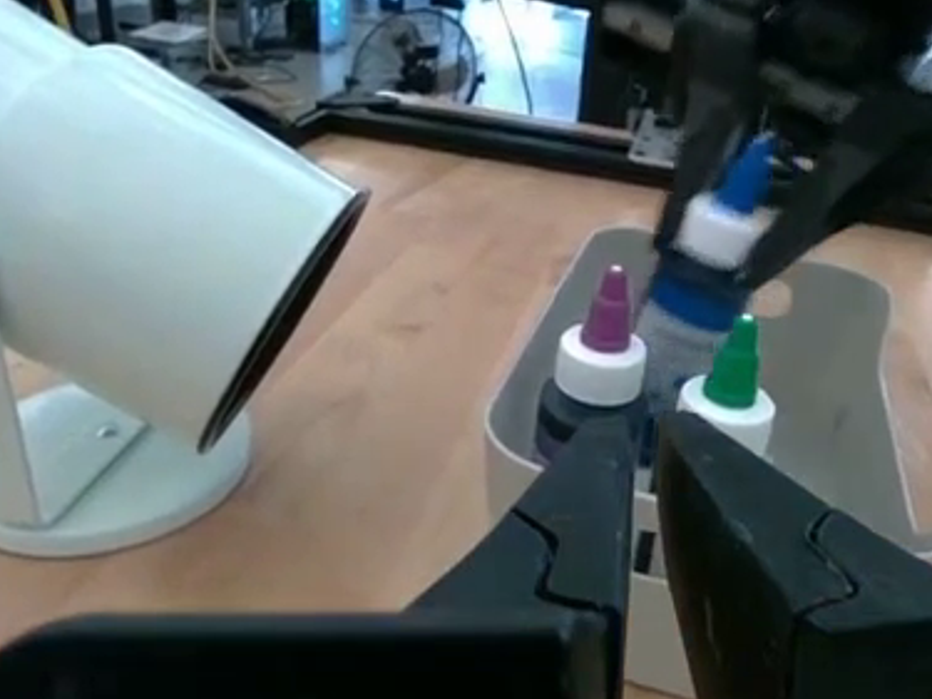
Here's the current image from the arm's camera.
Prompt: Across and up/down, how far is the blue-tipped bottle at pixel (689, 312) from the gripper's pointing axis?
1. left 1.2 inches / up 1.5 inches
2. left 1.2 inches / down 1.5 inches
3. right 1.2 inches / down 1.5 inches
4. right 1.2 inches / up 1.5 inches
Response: 3. right 1.2 inches / down 1.5 inches

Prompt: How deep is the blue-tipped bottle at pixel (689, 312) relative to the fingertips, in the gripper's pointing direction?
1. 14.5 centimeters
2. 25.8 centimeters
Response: 1. 14.5 centimeters

